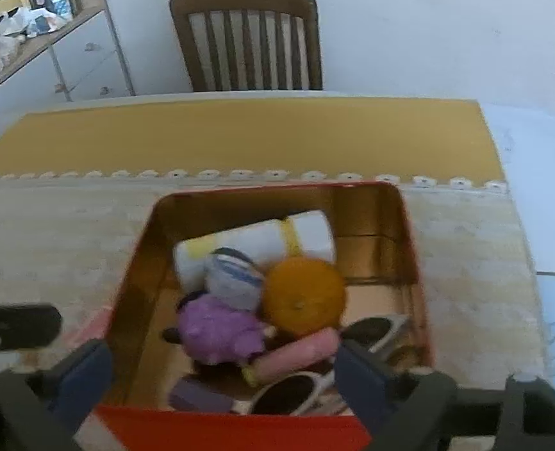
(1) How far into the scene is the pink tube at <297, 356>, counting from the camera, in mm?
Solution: 271 mm
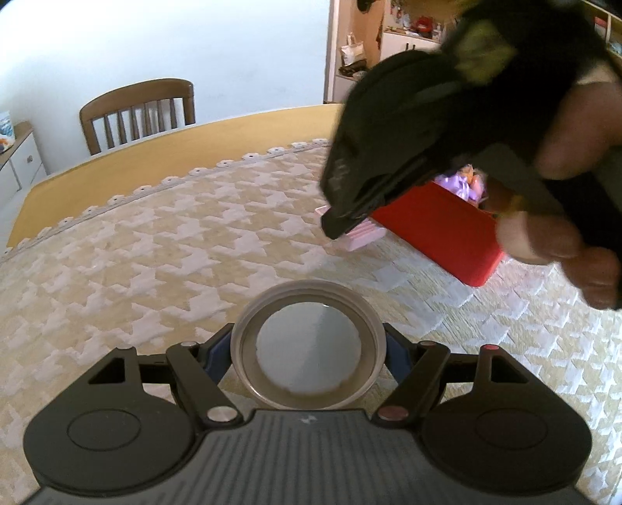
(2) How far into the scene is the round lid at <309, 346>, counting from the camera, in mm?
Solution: 129 mm
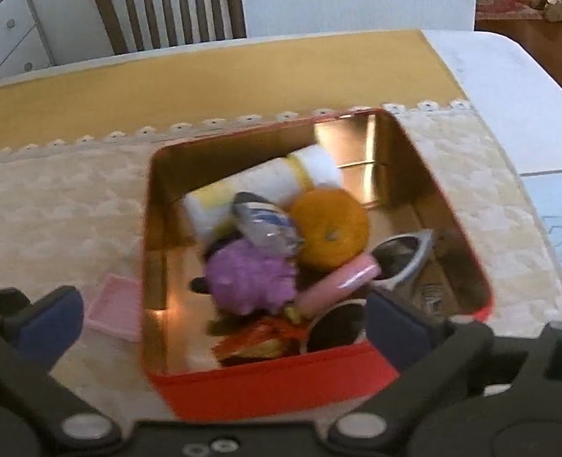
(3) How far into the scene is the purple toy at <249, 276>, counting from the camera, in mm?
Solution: 260 mm
